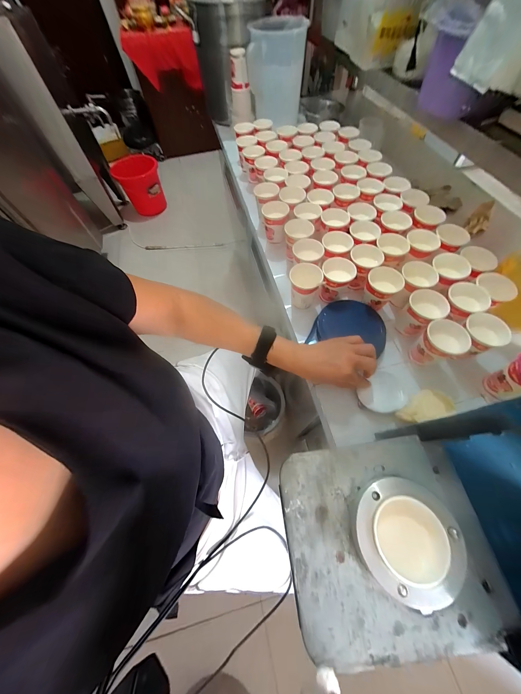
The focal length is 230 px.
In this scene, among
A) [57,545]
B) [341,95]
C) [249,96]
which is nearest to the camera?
[57,545]

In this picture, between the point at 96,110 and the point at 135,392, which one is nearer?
the point at 135,392

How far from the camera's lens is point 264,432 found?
35.88 inches

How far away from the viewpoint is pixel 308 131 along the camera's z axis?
0.77 metres

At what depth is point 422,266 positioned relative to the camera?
0.47 meters

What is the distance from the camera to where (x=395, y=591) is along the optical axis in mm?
205

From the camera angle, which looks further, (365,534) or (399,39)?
(399,39)

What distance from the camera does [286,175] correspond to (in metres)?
0.65

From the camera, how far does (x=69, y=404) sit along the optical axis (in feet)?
0.53

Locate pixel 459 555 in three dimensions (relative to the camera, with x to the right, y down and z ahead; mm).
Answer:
(188, 197, 214)

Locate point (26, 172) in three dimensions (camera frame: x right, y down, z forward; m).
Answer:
(-1.280, -0.953, 1.234)

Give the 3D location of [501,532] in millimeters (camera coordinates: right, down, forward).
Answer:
(363, 280, 340)

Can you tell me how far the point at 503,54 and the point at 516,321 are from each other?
42.9cm

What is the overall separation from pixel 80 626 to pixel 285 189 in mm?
804

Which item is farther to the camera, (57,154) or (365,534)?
(57,154)

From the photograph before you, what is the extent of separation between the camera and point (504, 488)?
1.133 feet

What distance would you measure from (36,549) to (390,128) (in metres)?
1.23

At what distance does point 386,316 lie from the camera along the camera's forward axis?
51.0 cm

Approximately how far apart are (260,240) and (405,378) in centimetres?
50.8

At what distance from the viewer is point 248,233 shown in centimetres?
78.1

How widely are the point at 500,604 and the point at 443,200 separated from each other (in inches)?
38.44

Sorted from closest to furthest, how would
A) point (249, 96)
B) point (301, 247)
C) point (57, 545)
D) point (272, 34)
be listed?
point (57, 545), point (301, 247), point (272, 34), point (249, 96)

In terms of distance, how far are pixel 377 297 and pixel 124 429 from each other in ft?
1.58
